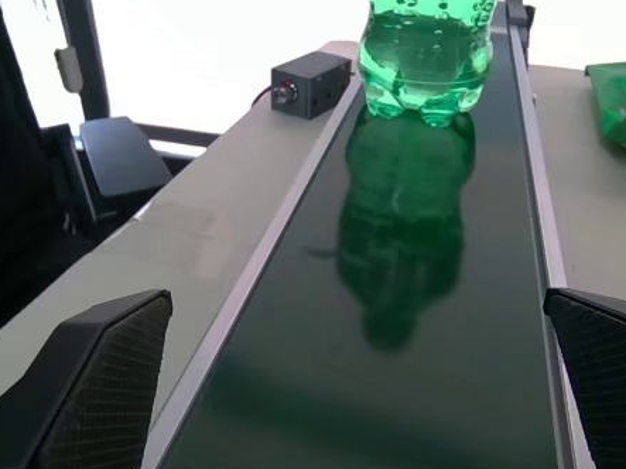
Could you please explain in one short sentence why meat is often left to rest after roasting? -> Resting lets the juices settle back through the meat, so fewer run out when it is carved.
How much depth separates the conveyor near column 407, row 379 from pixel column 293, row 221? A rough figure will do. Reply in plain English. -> Approximately 68 mm.
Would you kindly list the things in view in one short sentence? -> I can see a green bottle on a dark conveyor belt, a small black box-shaped device, part of a green object on the right, a dark chair-like object and two gripper fingers.
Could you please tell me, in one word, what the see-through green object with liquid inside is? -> Bottle
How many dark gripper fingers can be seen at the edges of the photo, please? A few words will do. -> Two gripper fingers
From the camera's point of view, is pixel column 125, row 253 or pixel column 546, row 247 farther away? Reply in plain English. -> Farther: pixel column 125, row 253
